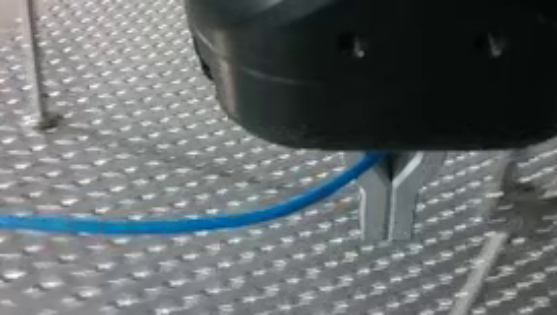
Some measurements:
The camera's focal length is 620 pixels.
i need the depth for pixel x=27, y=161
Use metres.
0.408 m.
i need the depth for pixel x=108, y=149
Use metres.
0.427 m.
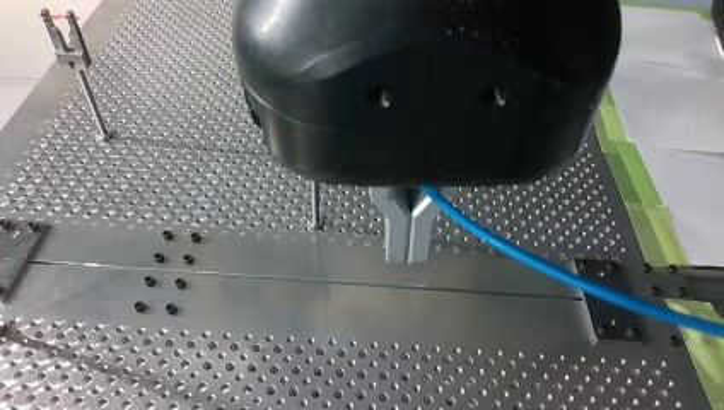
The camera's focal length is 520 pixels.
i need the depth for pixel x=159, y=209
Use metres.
0.595 m.
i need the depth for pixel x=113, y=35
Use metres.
0.824 m.
